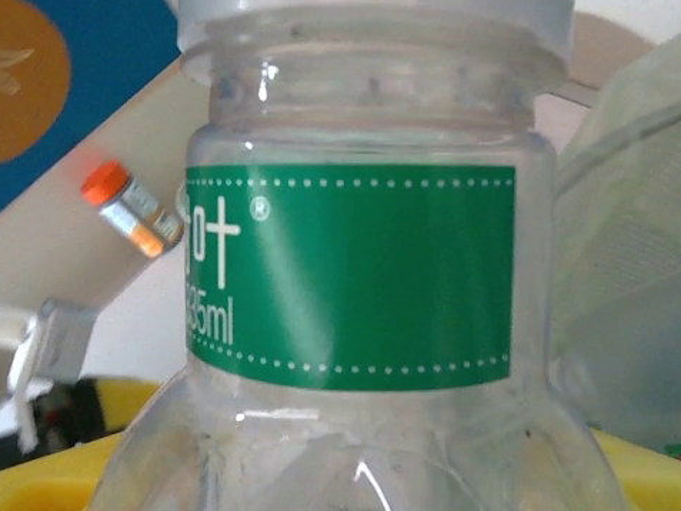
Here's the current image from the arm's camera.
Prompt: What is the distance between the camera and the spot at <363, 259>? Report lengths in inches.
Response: Roughly 2.5 inches from the viewpoint.

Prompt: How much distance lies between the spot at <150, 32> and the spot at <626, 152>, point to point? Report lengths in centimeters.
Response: Best guess: 52.4 centimeters.

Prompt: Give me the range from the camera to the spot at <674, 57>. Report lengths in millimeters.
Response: Roughly 188 millimeters.

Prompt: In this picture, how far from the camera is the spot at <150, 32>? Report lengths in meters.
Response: I'd estimate 0.578 meters.

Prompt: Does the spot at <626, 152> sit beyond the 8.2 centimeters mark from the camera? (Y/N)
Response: Y

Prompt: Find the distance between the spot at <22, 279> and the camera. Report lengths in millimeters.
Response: Approximately 612 millimeters.

